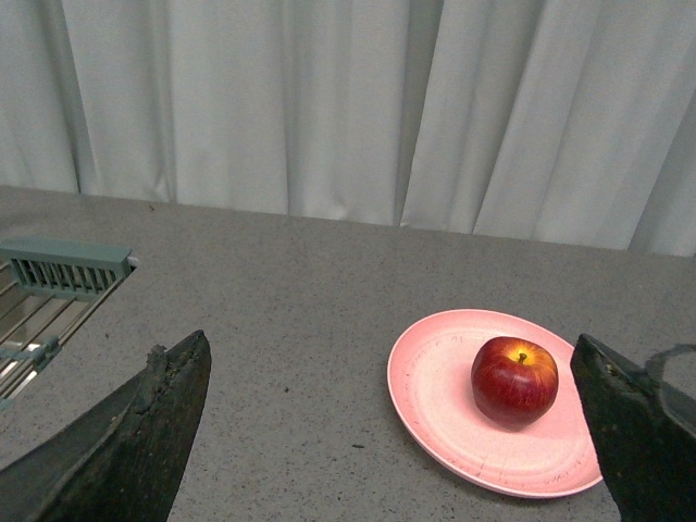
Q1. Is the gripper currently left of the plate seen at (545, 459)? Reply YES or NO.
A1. YES

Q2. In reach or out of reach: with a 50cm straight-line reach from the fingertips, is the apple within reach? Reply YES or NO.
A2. YES

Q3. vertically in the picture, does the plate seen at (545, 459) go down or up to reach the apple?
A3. up

